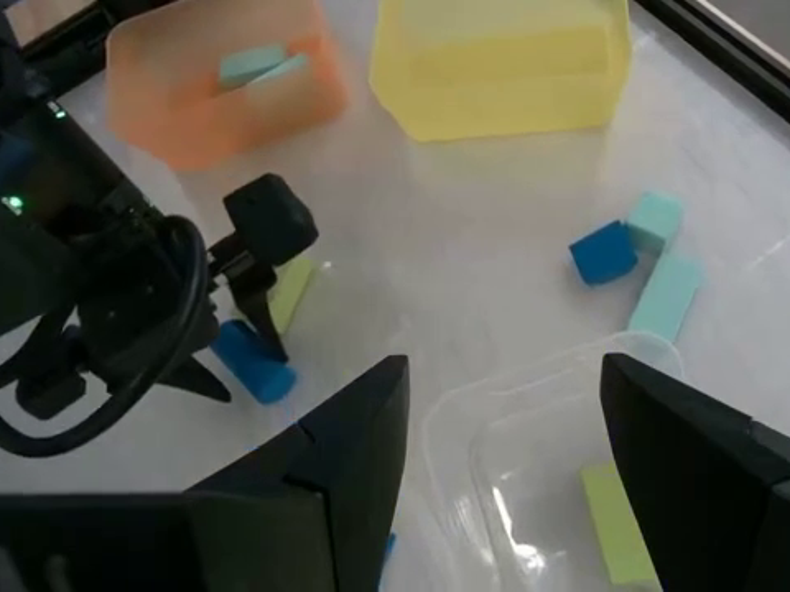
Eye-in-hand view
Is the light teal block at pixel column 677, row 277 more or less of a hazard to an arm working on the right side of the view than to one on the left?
More
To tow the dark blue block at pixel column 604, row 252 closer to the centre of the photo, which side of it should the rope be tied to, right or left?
Left
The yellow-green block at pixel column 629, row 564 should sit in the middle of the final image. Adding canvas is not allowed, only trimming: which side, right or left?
Left
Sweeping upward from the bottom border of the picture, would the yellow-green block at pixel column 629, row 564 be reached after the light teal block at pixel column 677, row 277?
No
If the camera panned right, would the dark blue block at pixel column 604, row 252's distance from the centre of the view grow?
No
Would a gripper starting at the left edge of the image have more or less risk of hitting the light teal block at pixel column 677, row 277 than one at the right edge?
Less
